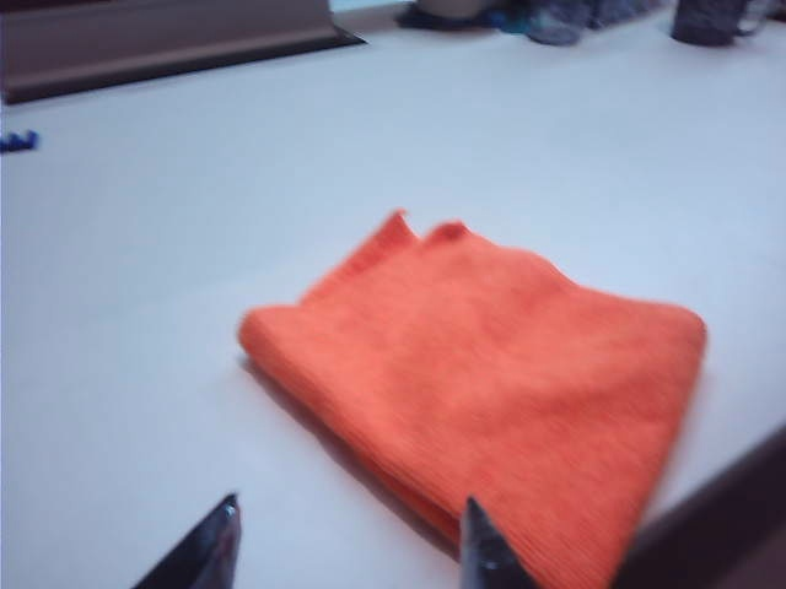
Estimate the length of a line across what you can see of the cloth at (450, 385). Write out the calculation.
Actual size ≈ 18.7 cm
Endpoints: (253, 309), (664, 467)
Size in pixels = √((664 - 253)² + (467 - 309)²) = 440 px
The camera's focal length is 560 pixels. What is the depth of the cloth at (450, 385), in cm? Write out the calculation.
Depth = focal length × actual size / size in pixels = 560 × 18.7 / 440 = 23.8 cm
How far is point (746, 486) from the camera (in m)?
0.230
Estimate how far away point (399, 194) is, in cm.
38.8
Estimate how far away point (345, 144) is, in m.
0.446
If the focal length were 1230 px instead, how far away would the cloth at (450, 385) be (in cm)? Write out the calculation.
Depth = focal length × actual size / size in pixels = 1230 × 18.7 / 440 = 52.3 cm
